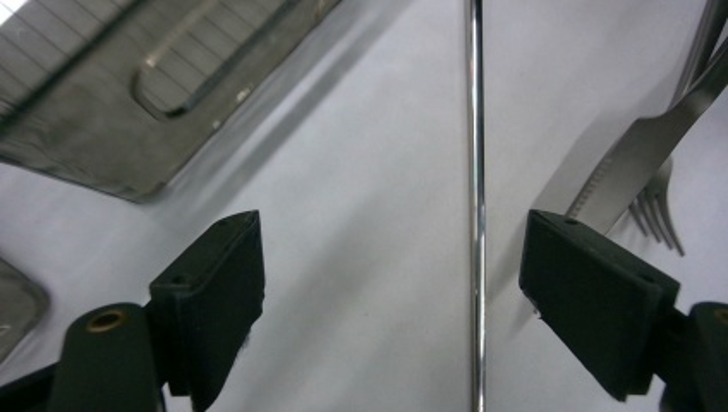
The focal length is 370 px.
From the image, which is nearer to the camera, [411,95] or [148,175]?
[148,175]

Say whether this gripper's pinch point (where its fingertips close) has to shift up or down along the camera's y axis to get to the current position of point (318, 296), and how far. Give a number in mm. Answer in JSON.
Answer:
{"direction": "down", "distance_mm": 29}

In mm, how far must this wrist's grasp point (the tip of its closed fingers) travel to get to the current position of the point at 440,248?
53

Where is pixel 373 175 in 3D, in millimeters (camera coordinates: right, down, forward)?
(4, -13, 163)

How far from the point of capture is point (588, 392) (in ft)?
0.504

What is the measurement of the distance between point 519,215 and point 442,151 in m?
0.044

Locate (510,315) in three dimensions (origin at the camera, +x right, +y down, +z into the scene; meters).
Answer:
(0.062, 0.046, 0.157)

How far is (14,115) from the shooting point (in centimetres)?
7.9

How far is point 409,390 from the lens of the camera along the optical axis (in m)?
0.149

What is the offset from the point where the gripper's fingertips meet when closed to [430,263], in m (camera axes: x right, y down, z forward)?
(0.018, 0.017, 0.045)

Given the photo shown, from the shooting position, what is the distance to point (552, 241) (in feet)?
0.281

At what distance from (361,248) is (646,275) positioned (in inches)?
4.15

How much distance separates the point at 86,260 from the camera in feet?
0.484

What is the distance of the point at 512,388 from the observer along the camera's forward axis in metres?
0.152

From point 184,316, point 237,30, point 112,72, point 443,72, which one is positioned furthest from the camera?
point 443,72

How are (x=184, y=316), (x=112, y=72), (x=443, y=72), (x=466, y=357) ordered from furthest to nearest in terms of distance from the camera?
(x=443, y=72) > (x=466, y=357) > (x=112, y=72) > (x=184, y=316)

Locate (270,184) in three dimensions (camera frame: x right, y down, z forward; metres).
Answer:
(-0.040, -0.009, 0.158)

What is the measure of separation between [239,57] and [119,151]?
0.170ft

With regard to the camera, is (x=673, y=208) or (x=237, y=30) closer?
(x=237, y=30)

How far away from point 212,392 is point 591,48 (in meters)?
0.212

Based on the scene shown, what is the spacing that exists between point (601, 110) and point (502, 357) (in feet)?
0.408

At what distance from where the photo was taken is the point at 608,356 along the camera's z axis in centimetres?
7.1

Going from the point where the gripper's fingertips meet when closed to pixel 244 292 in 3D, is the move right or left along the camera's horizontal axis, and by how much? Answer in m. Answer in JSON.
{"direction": "left", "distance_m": 0.036}

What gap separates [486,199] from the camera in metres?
0.165

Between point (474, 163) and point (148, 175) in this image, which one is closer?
point (148, 175)

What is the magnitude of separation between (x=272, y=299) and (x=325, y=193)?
1.93 inches

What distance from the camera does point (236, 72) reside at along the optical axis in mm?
139
